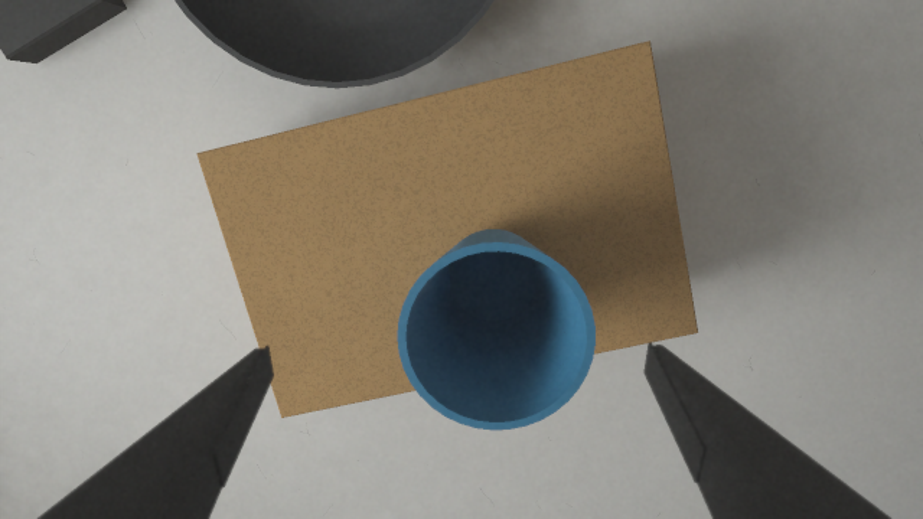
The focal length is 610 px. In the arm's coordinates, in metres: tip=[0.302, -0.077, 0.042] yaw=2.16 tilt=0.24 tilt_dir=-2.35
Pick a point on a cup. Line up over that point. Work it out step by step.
Cup: at (496, 333)
Spot straight below the gripper: (472, 247)
Error right in the image ≈ 0.011 m
Error up in the image ≈ -0.046 m
Image right, in the arm's axes = (cos(yaw), sin(yaw)) = (cos(2.16), sin(2.16)) = (-0.556, 0.831)
Image up, in the arm's axes = (-sin(yaw), cos(yaw)) = (-0.831, -0.556)
Move = error right × image right + error up × image up = 0.011 × (-0.556, 0.831) + (-0.046) × (-0.831, -0.556) = (0.032, 0.035) m
Target = tip + move = (0.302, -0.077) + (0.032, 0.035) = (0.334, -0.042) m
Length of the move = √(0.032² + 0.035²) = 0.047 m
Already lined up (within 0.02 m)? 0.047 ≥ 0.02, so no
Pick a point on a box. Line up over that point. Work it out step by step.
Box: at (439, 183)
Spot straight below the gripper: (472, 247)
Error right in the image ≈ -0.016 m
Error up in the image ≈ 0.021 m
Image right, in the arm's axes = (cos(yaw), sin(yaw)) = (cos(2.16), sin(2.16)) = (-0.556, 0.831)
Image up, in the arm's axes = (-sin(yaw), cos(yaw)) = (-0.831, -0.556)
Move = error right × image right + error up × image up = -0.016 × (-0.556, 0.831) + 0.021 × (-0.831, -0.556) = (-0.009, -0.025) m
Target = tip + move = (0.302, -0.077) + (-0.009, -0.025) = (0.293, -0.102) m
Length of the move = √((-0.009)² + (-0.025)²) = 0.027 m
Already lined up (within 0.02 m)? 0.027 ≥ 0.02, so no
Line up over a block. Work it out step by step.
Block: at (49, 25)
Spot straight below the gripper: (472, 247)
Error right in the image ≈ -0.227 m
Error up in the image ≈ 0.100 m
Image right, in the arm's axes = (cos(yaw), sin(yaw)) = (cos(2.16), sin(2.16)) = (-0.556, 0.831)
Image up, in the arm's axes = (-sin(yaw), cos(yaw)) = (-0.831, -0.556)
Move = error right × image right + error up × image up = -0.227 × (-0.556, 0.831) + 0.100 × (-0.831, -0.556) = (0.043, -0.244) m
Target = tip + move = (0.302, -0.077) + (0.043, -0.244) = (0.345, -0.321) m
Length of the move = √(0.043² + (-0.244)²) = 0.248 m
Already lined up (within 0.02 m)? 0.248 ≥ 0.02, so no
